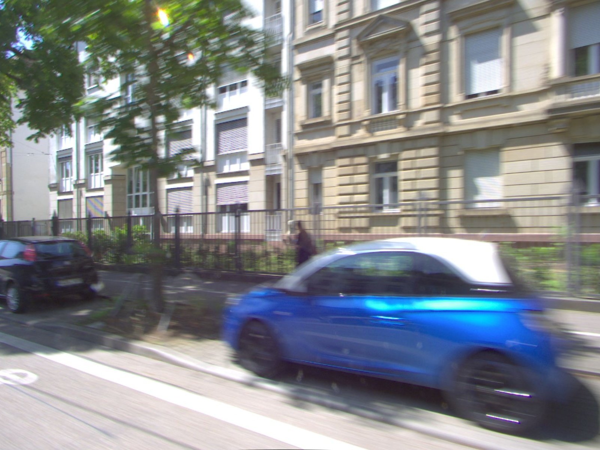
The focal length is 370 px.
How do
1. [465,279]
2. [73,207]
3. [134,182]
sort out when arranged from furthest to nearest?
[73,207] > [134,182] > [465,279]

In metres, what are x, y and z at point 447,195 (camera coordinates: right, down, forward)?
(5.19, -1.00, 13.26)

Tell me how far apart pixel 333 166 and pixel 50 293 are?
11090 mm

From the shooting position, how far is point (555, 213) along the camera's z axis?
38.5 ft

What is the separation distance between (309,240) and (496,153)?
26.7 feet

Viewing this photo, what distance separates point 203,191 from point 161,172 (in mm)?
13187

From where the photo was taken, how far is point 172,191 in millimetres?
20454

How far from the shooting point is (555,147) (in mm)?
11782

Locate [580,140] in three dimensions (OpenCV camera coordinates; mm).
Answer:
(8503, -2468, 11665)

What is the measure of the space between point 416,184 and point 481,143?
2.41m

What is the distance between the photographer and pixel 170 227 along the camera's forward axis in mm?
20620

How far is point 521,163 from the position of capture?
12201mm

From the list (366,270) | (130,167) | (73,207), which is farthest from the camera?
(73,207)

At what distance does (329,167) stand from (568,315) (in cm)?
1047

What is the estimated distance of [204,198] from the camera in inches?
749

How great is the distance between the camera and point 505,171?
12.4m

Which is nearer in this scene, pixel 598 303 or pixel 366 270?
pixel 366 270

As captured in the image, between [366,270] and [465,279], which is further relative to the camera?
[366,270]

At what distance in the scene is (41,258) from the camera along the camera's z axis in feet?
23.9

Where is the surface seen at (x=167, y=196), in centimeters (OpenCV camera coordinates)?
(-750, -155, 2053)

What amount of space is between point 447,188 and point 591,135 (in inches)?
162

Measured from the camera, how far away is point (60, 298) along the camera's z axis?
27.6ft

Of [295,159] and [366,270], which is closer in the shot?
[366,270]
